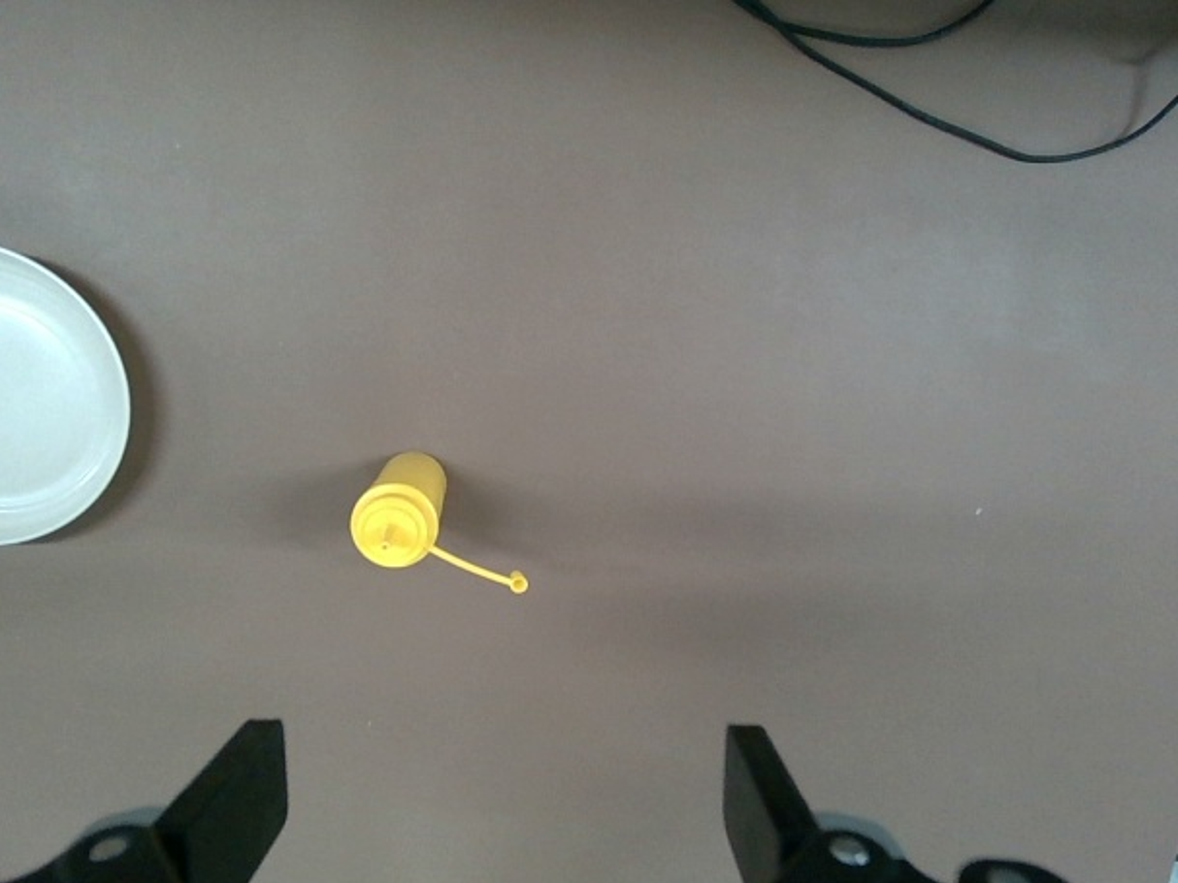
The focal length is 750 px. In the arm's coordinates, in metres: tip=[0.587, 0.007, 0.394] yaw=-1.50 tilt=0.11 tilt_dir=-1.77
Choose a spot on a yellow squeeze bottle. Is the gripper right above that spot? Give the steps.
Yellow squeeze bottle: at (394, 519)
Spot straight below the gripper: (486, 473)
Offset right in the picture ≈ -0.051 m
Offset up in the picture ≈ -0.001 m
Picture right, in the arm's axes = (cos(yaw), sin(yaw)) = (cos(-1.50), sin(-1.50)) = (0.071, -0.997)
Picture up, in the arm's axes = (-sin(yaw), cos(yaw)) = (0.997, 0.071)
Move = offset right × picture right + offset up × picture up = -0.051 × (0.071, -0.997) + (-0.001) × (0.997, 0.071) = (-0.005, 0.051) m
Goal = tip + move = (0.587, 0.007) + (-0.005, 0.051) = (0.582, 0.058) m
Length of the move = √((-0.005)² + 0.051²) = 0.051 m
Lined up (within 0.02 m)? 0.051 ≥ 0.02, so no
